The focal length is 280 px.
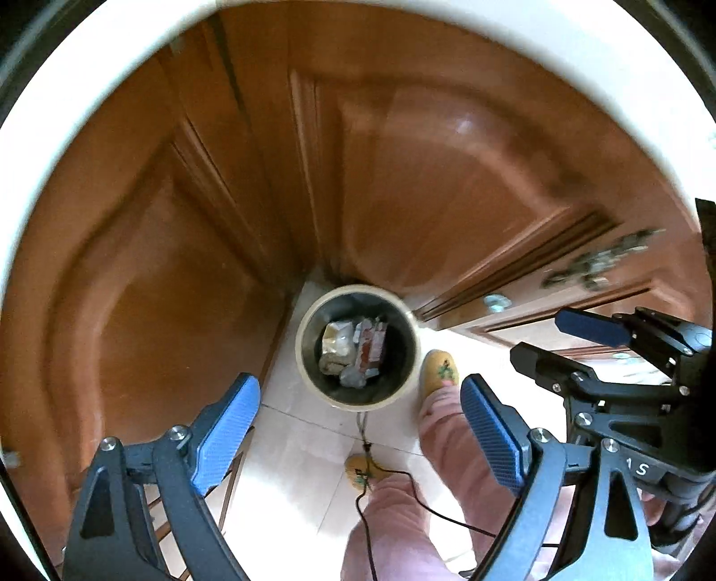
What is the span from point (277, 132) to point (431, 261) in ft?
0.81

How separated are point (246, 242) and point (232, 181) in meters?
0.10

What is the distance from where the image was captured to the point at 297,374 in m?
0.70

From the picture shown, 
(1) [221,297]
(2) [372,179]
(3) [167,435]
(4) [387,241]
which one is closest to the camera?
(3) [167,435]

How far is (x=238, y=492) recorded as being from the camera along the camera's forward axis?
24.30 inches

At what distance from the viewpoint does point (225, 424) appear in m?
0.08

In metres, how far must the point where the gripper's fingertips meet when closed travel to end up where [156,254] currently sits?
0.15

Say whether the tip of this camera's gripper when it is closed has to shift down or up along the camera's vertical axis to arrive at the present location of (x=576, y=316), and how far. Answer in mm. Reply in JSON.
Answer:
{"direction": "up", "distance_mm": 24}

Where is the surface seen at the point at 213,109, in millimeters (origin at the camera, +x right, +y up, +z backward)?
(-97, 131, -135)

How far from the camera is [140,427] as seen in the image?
0.17 meters

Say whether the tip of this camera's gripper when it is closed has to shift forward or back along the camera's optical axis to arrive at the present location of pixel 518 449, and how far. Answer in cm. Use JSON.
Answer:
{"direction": "back", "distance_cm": 6.7}

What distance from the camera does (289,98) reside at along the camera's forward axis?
15.5cm

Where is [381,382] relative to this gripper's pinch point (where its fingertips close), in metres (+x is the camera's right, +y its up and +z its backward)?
(0.060, -0.151, -0.492)

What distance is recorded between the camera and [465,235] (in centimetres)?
26.3

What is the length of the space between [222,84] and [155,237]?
115 mm

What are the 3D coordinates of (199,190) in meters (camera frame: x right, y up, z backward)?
(-0.118, 0.085, -0.172)

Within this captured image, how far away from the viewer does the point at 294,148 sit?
219mm

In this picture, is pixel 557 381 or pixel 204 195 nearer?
pixel 557 381

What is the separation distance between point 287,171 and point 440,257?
0.21m

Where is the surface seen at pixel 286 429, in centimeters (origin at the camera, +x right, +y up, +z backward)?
(-18.8, -34.4, -67.4)

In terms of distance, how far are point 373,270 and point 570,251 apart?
0.33m

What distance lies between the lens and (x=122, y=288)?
124 millimetres

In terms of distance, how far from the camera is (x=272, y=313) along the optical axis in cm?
53.9

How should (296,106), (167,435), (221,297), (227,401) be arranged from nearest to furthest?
1. (167,435)
2. (227,401)
3. (296,106)
4. (221,297)

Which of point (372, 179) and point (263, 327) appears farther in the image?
point (263, 327)

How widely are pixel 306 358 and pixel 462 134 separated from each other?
482mm

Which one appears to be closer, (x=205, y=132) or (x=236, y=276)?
(x=205, y=132)
